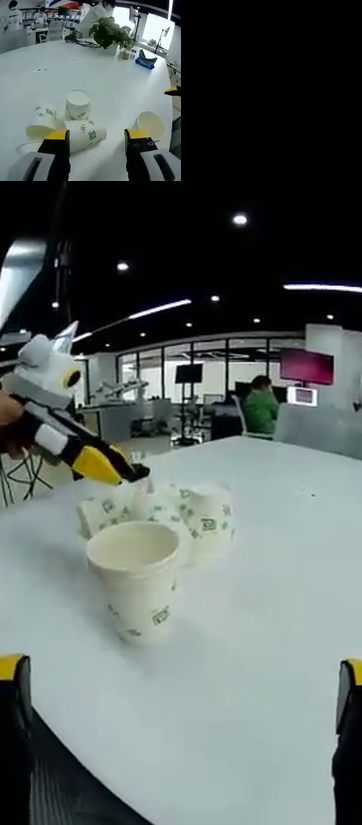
Q1. Tell me whether the potted plant at (108, 32) is closer to the camera than the lone cup at (150, 124). Reply YES or NO.
A1. NO

Q2. Judging by depth only, is the point at (160, 38) nearer to the viewer than the upright cup at (77, 104)? Reply YES or NO.
A2. NO

Q3. Checking: how far is the lone cup at (150, 124) from the tipped cup at (85, 133)?
A3. Approximately 138 mm

Q4. Note to self: check how much farther the point at (77, 20) is from the camera than the point at (81, 101).
A4. Approximately 4725 mm

Q5. Guess how far the tipped cup at (85, 133) is from the lens.
A5. Approximately 171 mm

Q6. Depth check: which is nearer the camera, the point at (164, 41) or the point at (146, 93)?
A6. The point at (146, 93)

Q7. is the point at (60, 45) closer than 2000 mm to the camera
Reply YES or NO.
A7. YES

Q8. What's the range from the camera to the point at (119, 12)?
A8. Approximately 4223 mm

